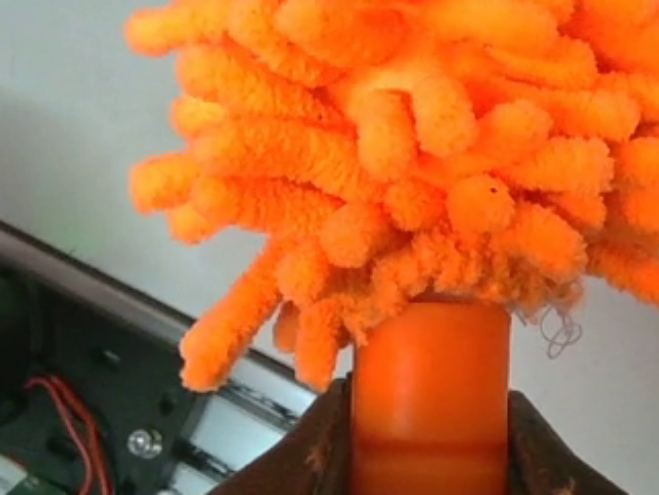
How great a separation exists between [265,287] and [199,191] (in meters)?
0.019

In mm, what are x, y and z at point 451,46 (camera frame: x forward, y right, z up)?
(114, 17, 28)

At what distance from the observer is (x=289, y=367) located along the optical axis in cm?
31.7

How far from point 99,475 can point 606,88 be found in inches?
10.49

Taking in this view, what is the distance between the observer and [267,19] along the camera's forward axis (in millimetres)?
112

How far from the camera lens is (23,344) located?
0.336 m

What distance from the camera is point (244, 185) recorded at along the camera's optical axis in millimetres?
112

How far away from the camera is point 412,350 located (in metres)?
0.117

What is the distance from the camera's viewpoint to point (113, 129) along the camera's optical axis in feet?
1.219

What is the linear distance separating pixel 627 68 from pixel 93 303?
27.3 centimetres

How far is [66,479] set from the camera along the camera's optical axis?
32.9cm

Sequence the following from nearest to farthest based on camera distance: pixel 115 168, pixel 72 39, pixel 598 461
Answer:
pixel 598 461, pixel 115 168, pixel 72 39

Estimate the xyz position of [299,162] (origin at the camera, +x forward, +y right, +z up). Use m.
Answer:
(0.112, -0.004, 0.011)

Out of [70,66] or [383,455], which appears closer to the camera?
[383,455]

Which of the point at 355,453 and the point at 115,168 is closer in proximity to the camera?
the point at 355,453

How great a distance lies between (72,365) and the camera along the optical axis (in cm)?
34.0

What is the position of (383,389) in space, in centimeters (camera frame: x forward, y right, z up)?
(11.8, 0.8, -2.1)

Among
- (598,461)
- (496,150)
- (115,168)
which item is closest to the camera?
(496,150)

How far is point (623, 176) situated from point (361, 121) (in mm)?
40

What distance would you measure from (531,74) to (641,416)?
0.613 ft

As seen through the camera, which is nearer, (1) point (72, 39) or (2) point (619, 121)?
(2) point (619, 121)

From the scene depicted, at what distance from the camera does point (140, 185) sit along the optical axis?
0.120 m

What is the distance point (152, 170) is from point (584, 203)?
6.2 centimetres
